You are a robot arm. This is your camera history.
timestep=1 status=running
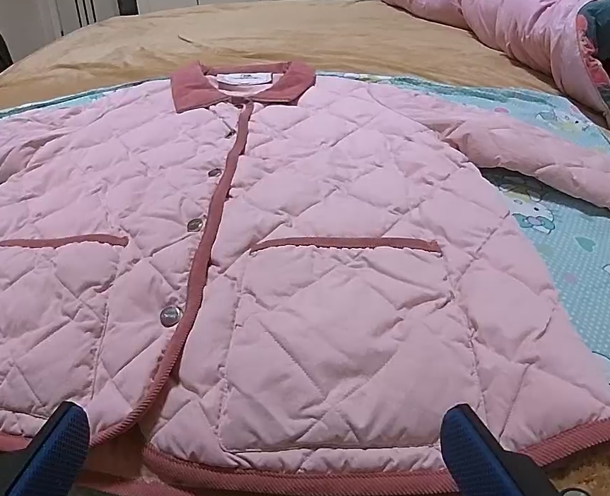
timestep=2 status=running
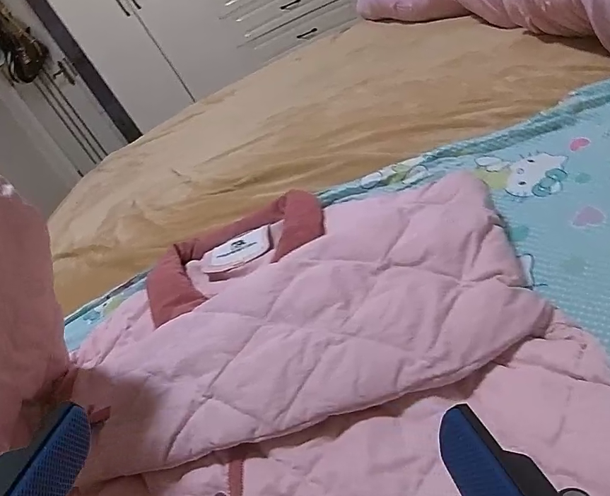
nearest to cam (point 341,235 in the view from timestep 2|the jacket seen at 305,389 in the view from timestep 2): The jacket seen at 305,389 in the view from timestep 2.
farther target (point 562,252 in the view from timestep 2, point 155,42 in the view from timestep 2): Point 155,42 in the view from timestep 2.
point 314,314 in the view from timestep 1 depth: 0.262 meters.
